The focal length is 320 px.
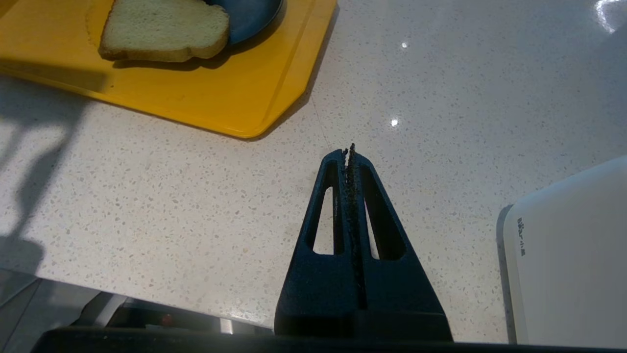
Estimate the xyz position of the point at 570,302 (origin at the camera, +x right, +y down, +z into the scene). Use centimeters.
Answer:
(18.7, 9.1, 22.8)

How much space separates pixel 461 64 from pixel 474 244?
0.223 meters

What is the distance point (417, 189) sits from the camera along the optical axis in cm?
32.2

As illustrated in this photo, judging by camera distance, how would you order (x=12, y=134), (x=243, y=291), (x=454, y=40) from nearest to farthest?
1. (x=243, y=291)
2. (x=12, y=134)
3. (x=454, y=40)

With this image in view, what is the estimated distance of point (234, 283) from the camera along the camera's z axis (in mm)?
280

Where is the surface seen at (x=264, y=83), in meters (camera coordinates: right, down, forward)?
(-0.060, -0.111, 0.371)

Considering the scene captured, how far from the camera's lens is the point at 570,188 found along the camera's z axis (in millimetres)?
240

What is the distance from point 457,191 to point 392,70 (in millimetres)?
163

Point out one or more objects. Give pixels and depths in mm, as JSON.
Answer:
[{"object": "white appliance", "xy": [568, 255], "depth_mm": 234}, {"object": "bread", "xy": [164, 29], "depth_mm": 335}]

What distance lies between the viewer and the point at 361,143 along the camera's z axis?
0.337 m

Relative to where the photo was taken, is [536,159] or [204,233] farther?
[536,159]

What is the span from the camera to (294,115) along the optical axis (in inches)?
13.63

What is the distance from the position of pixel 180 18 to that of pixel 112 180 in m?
0.189

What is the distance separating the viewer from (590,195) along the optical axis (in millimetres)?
224

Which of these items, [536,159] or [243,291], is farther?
[536,159]

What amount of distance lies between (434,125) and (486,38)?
16.0 cm

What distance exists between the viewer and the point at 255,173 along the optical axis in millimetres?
316

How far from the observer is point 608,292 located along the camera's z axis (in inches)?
8.09
